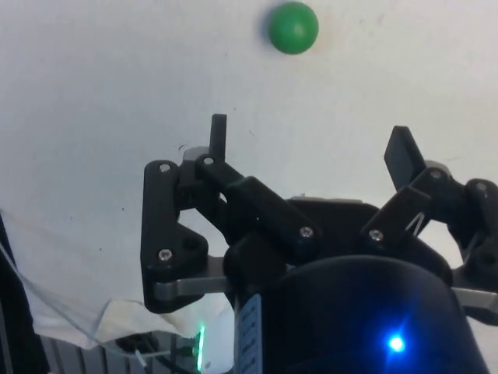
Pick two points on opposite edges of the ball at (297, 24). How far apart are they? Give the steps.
Real size ≈ 4.4 cm
Edges: (268, 39), (316, 16)
Size in pixels = sqrt((316 - 268)^2 + (39 - 16)^2) = 53 px
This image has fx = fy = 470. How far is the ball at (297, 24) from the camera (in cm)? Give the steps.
Depth = focal length * real size / size in pixels = 470 * 4.4 / 53 = 39.0 cm
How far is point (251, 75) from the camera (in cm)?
46.9
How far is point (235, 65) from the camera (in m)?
0.463
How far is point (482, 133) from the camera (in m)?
0.506
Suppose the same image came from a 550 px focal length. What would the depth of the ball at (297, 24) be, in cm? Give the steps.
Depth = focal length * real size / size in pixels = 550 * 4.4 / 53 = 45.7 cm
